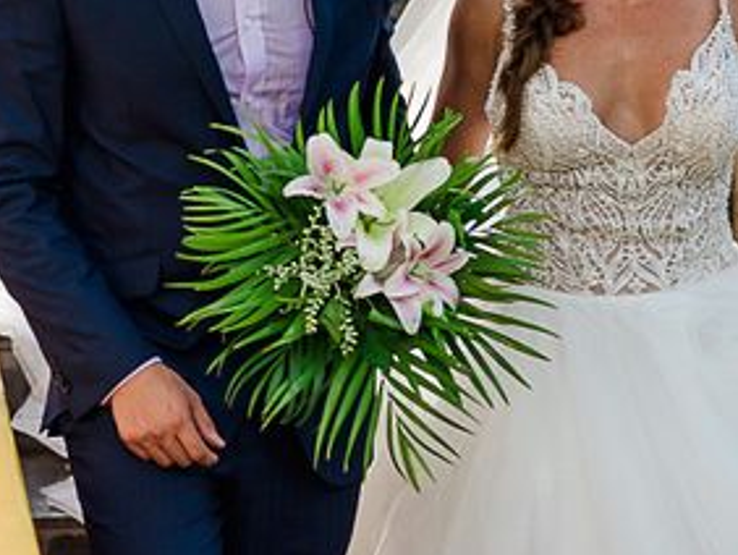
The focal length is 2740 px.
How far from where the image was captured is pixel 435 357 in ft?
13.2

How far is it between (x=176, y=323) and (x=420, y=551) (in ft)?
2.81

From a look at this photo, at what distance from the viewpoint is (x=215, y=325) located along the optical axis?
402 centimetres

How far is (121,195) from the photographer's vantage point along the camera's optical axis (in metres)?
4.08

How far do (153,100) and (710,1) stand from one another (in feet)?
3.89

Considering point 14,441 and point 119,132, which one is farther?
point 14,441

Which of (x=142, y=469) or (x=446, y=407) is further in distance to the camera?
(x=446, y=407)

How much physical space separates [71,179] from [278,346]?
0.45 metres

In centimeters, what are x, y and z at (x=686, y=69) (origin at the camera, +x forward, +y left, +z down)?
(468, -55, -36)

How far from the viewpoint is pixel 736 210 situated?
5.96 metres

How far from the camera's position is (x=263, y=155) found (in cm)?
407

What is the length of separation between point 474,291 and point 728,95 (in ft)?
2.63

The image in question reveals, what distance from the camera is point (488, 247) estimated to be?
4.21m

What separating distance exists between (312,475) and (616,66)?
99 cm

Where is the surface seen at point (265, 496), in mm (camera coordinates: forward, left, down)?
(4160, 156, 330)

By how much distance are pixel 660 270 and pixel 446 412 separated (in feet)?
1.49

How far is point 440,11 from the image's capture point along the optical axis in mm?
5216

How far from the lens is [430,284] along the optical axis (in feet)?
13.0

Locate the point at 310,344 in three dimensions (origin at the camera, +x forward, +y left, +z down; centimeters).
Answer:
(399, 9, 10)

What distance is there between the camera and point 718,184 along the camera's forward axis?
4.85m

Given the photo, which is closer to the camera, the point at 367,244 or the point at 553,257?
the point at 367,244
